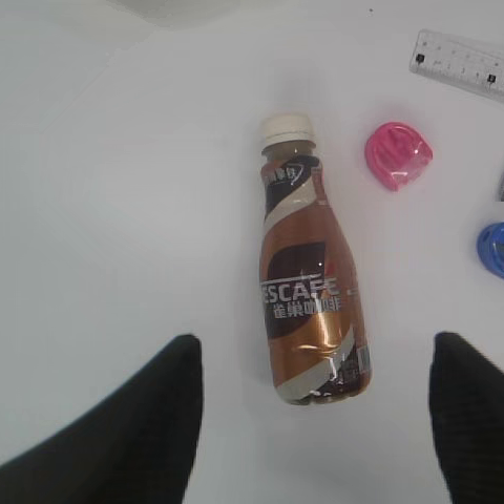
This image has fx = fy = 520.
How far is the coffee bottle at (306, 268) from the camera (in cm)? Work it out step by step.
True span ~ 16.3 cm
Endpoints: (285, 115), (325, 402)
Span in pixels = sqrt((325 - 285)**2 + (402 - 115)**2) = 290 px
Distance from the camera = focal length * true span / span in pixels = 520 * 16.3 / 290 = 29.2 cm
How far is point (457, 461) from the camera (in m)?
0.103
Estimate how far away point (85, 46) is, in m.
0.329
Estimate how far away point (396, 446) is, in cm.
33.5
